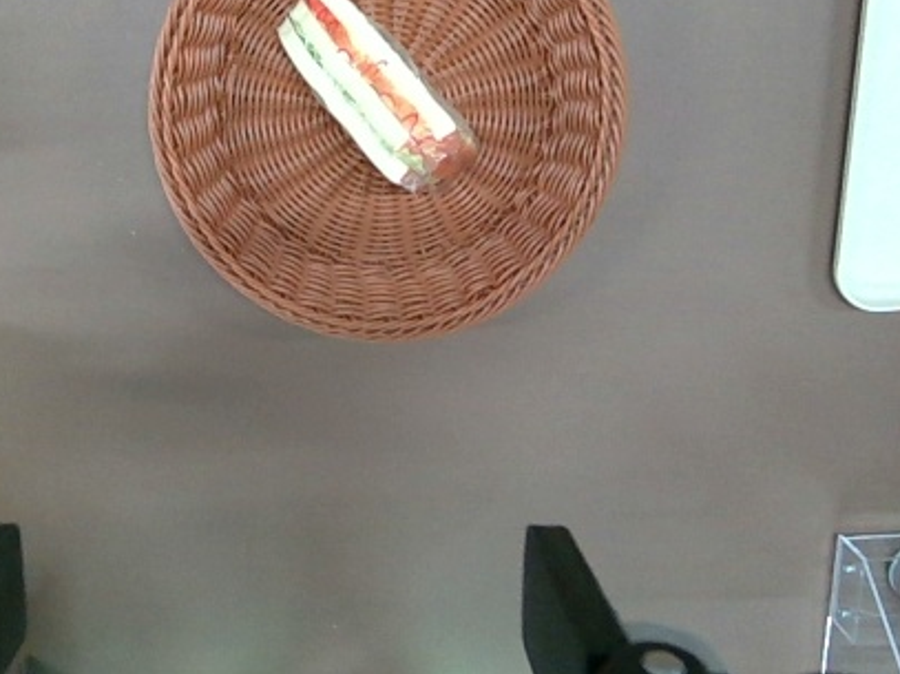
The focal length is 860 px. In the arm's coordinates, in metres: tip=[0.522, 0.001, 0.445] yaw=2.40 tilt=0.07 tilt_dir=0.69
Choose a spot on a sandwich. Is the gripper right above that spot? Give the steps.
Sandwich: at (377, 113)
Going straight down, the gripper lands at: (329, 190)
Gap right in the image ≈ 0.029 m
Gap up in the image ≈ 0.058 m
Image right, in the arm's axes = (cos(yaw), sin(yaw)) = (cos(2.40), sin(2.40)) = (-0.737, 0.675)
Image up, in the arm's axes = (-sin(yaw), cos(yaw)) = (-0.675, -0.737)
Move = gap right * image right + gap up * image up = 0.029 * (-0.737, 0.675) + 0.058 * (-0.675, -0.737) = (-0.061, -0.023) m
Target = tip + move = (0.522, 0.001) + (-0.061, -0.023) = (0.461, -0.022) m
Length of the move = sqrt((-0.061)^2 + (-0.023)^2) = 0.065 m
Lined up (within 0.02 m)? 0.065 >= 0.02, so no
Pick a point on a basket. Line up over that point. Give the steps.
Basket: at (228, 188)
Going straight down, the gripper lands at: (329, 190)
Gap right in the image ≈ -0.067 m
Gap up in the image ≈ 0.004 m
Image right, in the arm's axes = (cos(yaw), sin(yaw)) = (cos(2.40), sin(2.40)) = (-0.737, 0.675)
Image up, in the arm's axes = (-sin(yaw), cos(yaw)) = (-0.675, -0.737)
Move = gap right * image right + gap up * image up = -0.067 * (-0.737, 0.675) + 0.004 * (-0.675, -0.737) = (0.047, -0.048) m
Target = tip + move = (0.522, 0.001) + (0.047, -0.048) = (0.569, -0.047) m
Length of the move = sqrt(0.047^2 + (-0.048)^2) = 0.067 m
Lined up before the move (within 0.02 m)? 0.067 >= 0.02, so no
